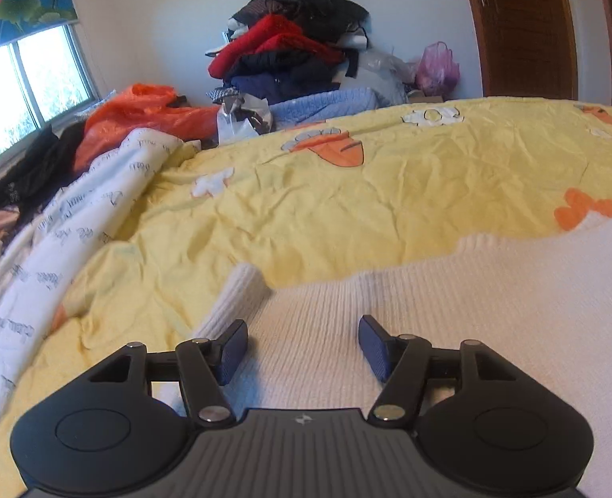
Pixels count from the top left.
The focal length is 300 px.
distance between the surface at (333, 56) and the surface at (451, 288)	157 cm
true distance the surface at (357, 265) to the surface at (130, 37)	282 cm
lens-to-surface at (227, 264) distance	23 cm
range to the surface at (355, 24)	143 cm
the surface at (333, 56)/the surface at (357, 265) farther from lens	The surface at (333, 56)
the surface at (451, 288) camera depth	15 cm
